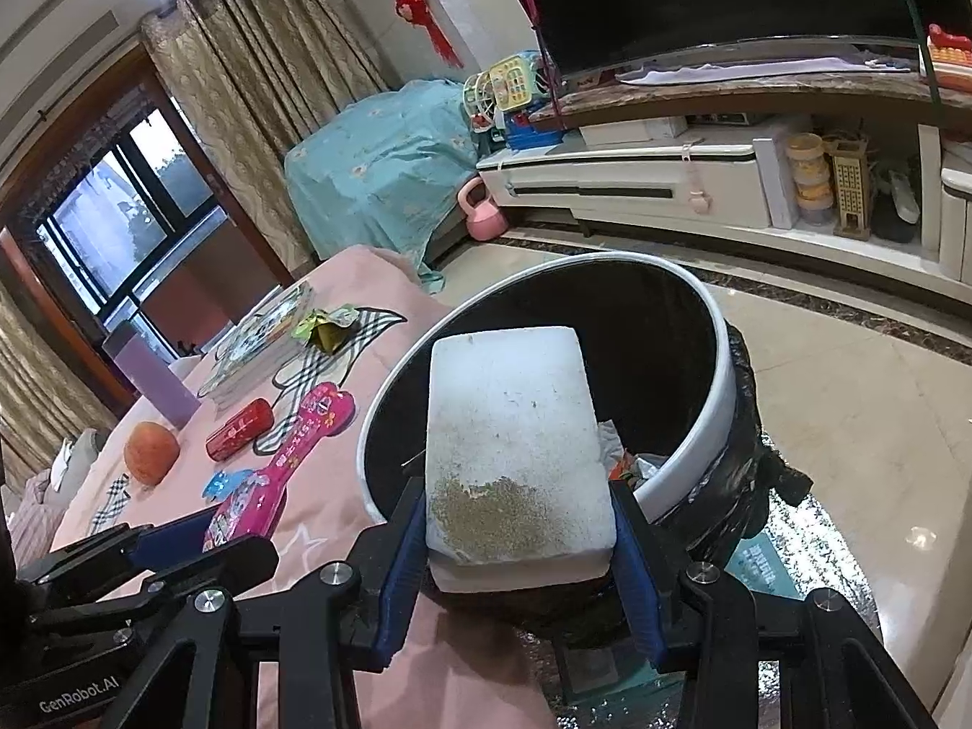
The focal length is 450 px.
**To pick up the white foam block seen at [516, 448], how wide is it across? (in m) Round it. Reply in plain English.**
The width across the white foam block seen at [516, 448] works out to 0.05 m.

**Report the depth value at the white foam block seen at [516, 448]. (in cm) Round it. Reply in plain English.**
The estimated depth of the white foam block seen at [516, 448] from the camera is 11 cm.

